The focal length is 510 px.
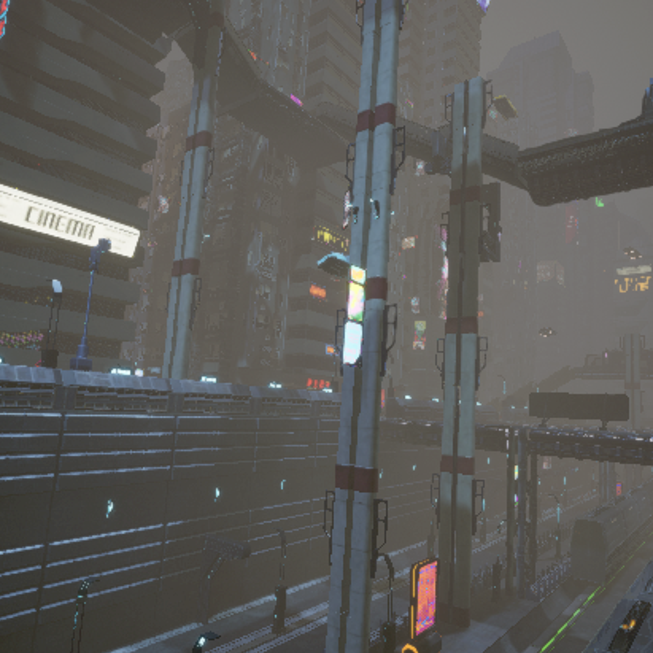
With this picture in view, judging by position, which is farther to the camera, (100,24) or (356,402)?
(100,24)

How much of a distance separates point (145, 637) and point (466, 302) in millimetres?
26877

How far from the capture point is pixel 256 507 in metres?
34.7

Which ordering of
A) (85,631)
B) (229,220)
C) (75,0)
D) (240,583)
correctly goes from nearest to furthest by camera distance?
(85,631), (240,583), (75,0), (229,220)

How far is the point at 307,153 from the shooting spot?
173 ft

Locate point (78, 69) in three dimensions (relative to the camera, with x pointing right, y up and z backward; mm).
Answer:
(-17494, 18472, -39606)

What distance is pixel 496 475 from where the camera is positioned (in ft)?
211

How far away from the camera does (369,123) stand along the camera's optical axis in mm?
26379

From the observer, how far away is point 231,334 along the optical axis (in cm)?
4948

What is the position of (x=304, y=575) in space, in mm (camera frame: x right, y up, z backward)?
(-1444, -18453, -37421)

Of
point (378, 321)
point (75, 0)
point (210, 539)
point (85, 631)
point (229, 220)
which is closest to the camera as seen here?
point (378, 321)

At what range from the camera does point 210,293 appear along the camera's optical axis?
51966mm

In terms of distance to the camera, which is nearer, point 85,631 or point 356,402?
point 356,402

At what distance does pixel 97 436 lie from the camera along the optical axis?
2707cm

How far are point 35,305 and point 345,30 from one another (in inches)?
1839

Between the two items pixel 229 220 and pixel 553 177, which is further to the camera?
pixel 229 220

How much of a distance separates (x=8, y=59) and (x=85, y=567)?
108 ft

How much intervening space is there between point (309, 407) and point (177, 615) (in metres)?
15.8

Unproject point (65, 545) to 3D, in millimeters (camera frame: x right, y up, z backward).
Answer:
(-12248, -10532, -25642)

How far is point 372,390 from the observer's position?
2357 cm

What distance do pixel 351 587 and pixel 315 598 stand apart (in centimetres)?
1362

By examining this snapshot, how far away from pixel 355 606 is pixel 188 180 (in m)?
28.8

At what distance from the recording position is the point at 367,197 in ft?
85.5
